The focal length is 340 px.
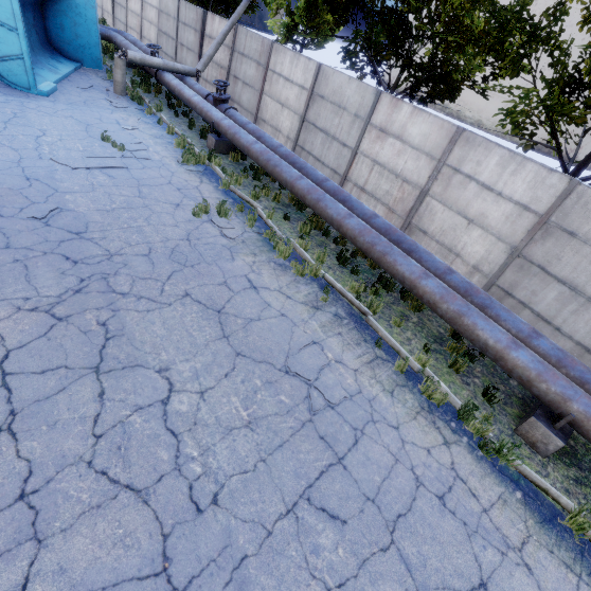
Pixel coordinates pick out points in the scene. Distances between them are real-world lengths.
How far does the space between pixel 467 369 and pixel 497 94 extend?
244 feet

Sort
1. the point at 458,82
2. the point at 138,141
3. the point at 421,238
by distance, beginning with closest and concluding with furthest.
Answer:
the point at 421,238, the point at 138,141, the point at 458,82

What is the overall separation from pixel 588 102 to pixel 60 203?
1407 cm

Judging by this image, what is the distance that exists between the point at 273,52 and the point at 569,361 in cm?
1392

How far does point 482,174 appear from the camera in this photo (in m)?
8.45

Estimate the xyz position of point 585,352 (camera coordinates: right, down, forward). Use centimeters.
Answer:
(647, 125, 771)

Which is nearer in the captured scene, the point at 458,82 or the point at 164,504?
the point at 164,504

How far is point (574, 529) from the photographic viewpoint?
515cm

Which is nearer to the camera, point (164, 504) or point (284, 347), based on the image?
point (164, 504)

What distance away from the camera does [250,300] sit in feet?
22.1

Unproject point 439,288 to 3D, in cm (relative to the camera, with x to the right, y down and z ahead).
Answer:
(291, -16, 691)

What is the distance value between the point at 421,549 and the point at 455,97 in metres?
15.8

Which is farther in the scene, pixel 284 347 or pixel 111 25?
pixel 111 25

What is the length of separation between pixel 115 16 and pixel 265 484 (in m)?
33.1

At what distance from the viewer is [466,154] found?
863cm

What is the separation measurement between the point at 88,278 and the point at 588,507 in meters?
8.54

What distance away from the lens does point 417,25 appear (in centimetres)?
1275

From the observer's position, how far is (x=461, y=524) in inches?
185

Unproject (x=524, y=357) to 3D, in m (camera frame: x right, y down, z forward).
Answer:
(3.99, 1.06, 5.99)

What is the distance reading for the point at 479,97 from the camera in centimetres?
6281

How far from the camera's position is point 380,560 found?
4074mm

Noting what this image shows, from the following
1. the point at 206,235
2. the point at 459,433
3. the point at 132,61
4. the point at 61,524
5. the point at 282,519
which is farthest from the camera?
the point at 132,61

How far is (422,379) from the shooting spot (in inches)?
259
